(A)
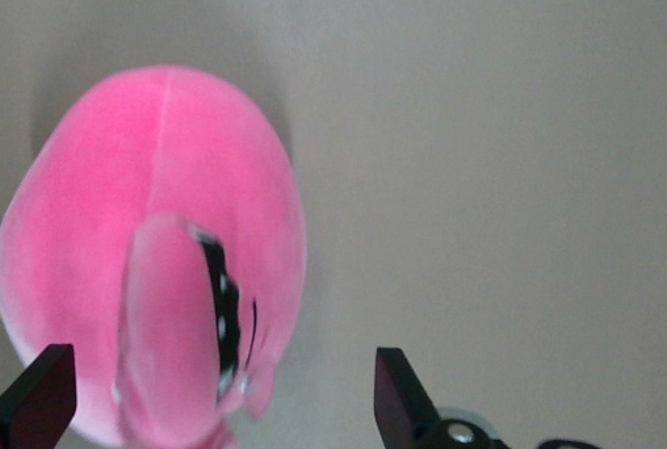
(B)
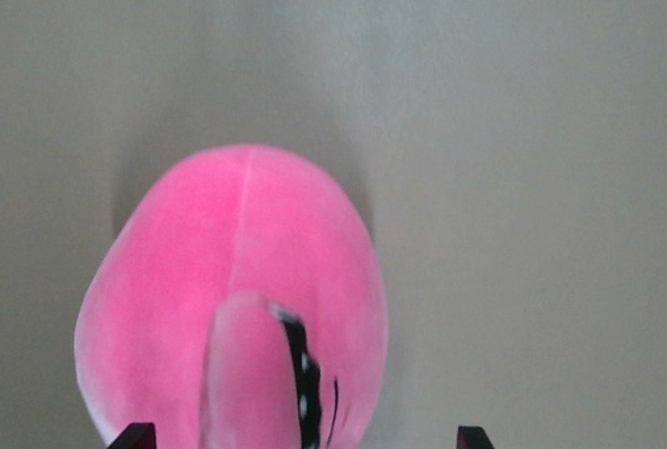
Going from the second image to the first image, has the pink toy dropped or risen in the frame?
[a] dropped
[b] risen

[b]

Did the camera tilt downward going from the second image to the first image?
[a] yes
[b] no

[a]

